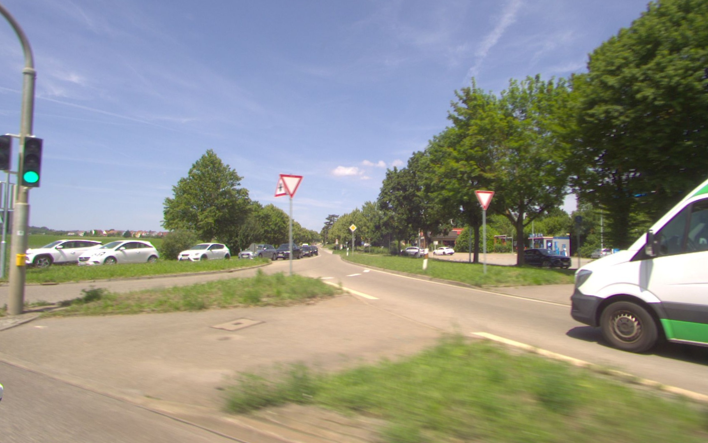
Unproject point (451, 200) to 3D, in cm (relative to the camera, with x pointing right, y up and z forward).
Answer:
(601, 125, 2470)

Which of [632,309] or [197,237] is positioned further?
[197,237]

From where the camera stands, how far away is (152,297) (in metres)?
8.59

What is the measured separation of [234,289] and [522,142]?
17.7 metres

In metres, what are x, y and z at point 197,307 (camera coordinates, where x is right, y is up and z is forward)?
(-3.11, -1.65, 8.05)

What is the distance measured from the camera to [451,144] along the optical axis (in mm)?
27754

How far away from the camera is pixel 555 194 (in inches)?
1028

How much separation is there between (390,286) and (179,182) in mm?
33767

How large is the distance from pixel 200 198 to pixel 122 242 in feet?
73.2

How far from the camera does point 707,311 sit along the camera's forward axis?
15.8 feet

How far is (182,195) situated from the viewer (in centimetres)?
4179

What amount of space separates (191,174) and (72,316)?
36757 millimetres

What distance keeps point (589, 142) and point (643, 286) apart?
598 inches

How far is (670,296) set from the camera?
514cm

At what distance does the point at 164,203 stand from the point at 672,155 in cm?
4158

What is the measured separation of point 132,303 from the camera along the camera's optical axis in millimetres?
8089

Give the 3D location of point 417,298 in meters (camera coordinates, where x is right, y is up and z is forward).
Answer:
(1.65, -1.91, 10.35)

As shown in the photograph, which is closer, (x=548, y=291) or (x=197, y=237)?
(x=548, y=291)

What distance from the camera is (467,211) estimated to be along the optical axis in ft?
103

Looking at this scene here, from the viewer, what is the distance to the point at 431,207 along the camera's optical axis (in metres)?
41.5

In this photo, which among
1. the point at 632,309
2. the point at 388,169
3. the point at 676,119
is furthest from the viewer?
the point at 388,169

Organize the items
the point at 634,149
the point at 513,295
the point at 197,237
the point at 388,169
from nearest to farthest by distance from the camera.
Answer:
the point at 513,295 < the point at 634,149 < the point at 197,237 < the point at 388,169
